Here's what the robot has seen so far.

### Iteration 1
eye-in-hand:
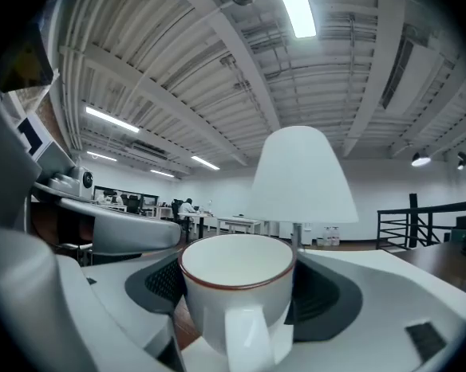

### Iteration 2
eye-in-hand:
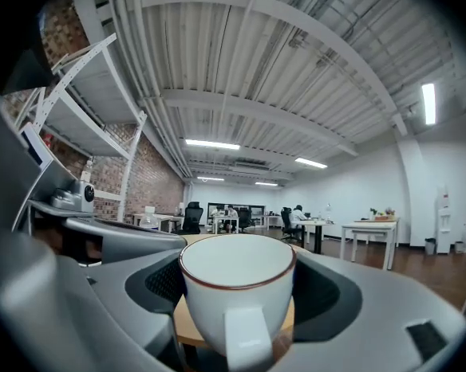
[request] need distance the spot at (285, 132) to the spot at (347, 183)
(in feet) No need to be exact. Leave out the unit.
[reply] 8
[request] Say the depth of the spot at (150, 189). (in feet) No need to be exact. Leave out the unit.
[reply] 8
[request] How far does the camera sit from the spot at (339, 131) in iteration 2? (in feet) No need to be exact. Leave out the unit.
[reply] 7
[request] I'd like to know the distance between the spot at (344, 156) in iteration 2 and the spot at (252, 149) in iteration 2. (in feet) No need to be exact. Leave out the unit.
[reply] 10
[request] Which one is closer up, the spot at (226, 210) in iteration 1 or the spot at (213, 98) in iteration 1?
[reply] spot at (213, 98) in iteration 1
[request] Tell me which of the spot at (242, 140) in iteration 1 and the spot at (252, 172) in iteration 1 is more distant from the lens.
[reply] spot at (252, 172) in iteration 1
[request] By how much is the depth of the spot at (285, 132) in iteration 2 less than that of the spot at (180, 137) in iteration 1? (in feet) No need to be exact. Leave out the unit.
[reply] 2
